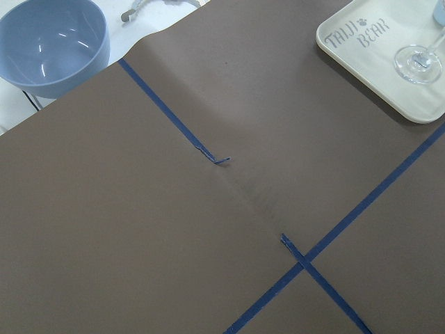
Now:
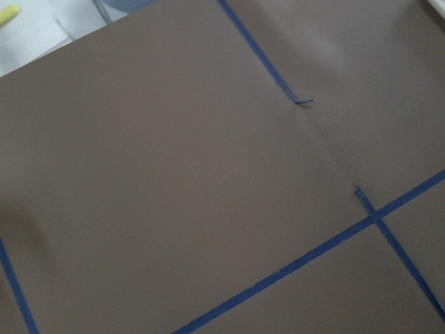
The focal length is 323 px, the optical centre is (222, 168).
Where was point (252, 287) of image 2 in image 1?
out of view
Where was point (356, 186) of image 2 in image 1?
[281, 235]
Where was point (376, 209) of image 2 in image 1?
[303, 254]
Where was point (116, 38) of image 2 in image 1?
[39, 128]
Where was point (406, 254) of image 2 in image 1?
[339, 295]
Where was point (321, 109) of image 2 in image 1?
[239, 165]
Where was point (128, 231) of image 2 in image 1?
[63, 320]
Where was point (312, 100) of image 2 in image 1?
[229, 158]
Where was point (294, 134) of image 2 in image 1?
[217, 193]
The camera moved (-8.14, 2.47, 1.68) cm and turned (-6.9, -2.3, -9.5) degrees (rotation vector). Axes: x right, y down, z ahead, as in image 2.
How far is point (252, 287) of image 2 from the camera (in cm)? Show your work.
Same point in image 1: out of view, so can't triangulate
Estimated depth ~ 36.4 cm
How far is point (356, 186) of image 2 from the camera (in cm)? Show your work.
Same point in image 1: (281, 235)
Lens distortion: small
With the camera's turn undone = (281, 235) rotated by (6.9, 2.3, 9.5) degrees = (285, 205)
Parallax in x = 285 - 356 = -71 px
Pixels from centre = 285 - 222 = 63 px
Depth = (focal length * move right - pixels from centre * move ahead) / parallax = (323 * (-8.14) - 63 * 1.68) / (-71) = (-2629.22 - 105.84) / (-71) = -2735.06 / (-71) = 38.5 cm
